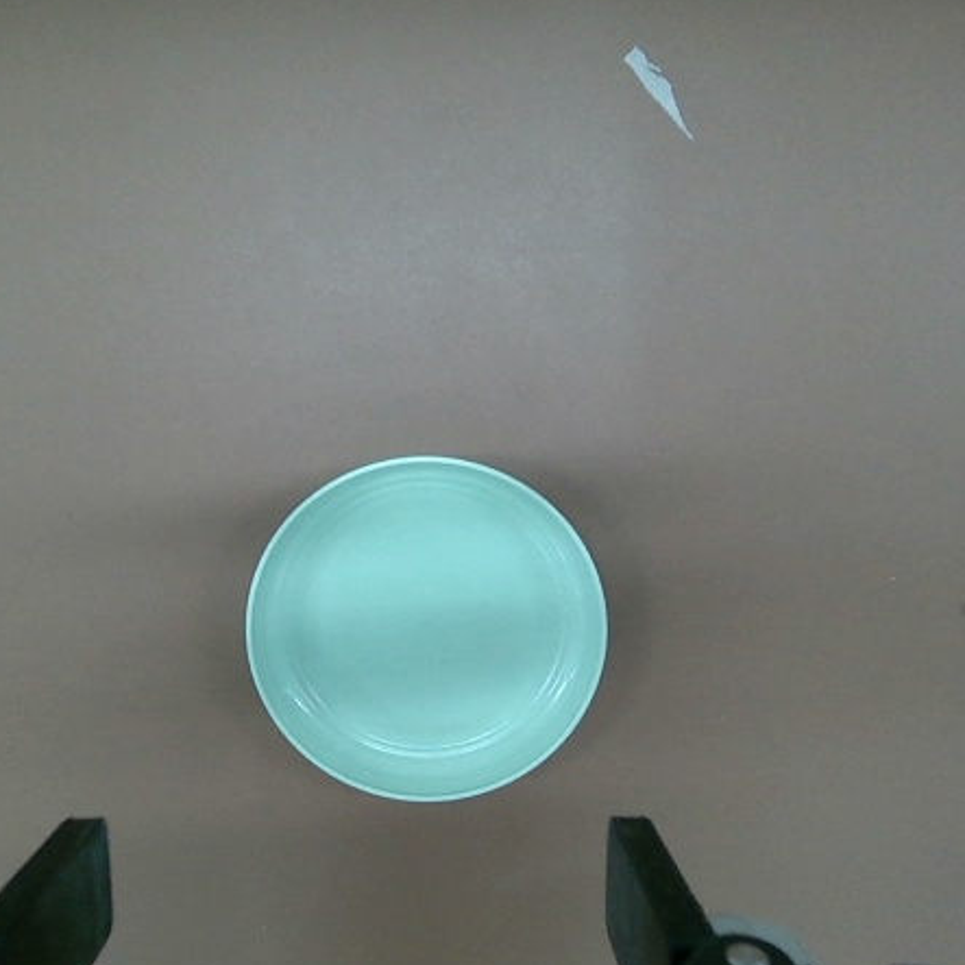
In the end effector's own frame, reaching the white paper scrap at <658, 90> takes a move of 14 cm right, 26 cm up and 30 cm forward.
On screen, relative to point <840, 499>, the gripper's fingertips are lower.
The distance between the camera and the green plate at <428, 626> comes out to 48 cm.
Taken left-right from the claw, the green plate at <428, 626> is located 2 cm right.
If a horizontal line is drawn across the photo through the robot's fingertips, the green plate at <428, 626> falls above it.
